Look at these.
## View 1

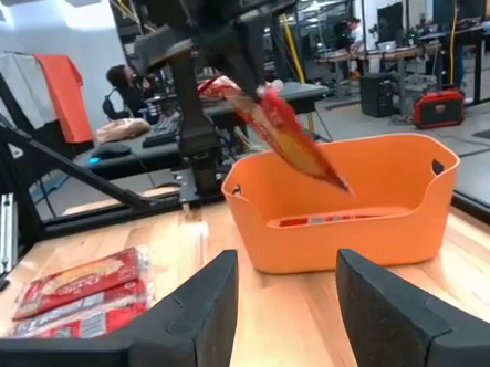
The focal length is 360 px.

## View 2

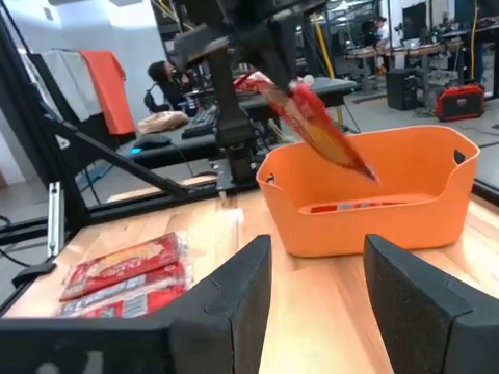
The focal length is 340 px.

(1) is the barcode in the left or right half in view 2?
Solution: left
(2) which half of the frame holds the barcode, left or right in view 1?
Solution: left
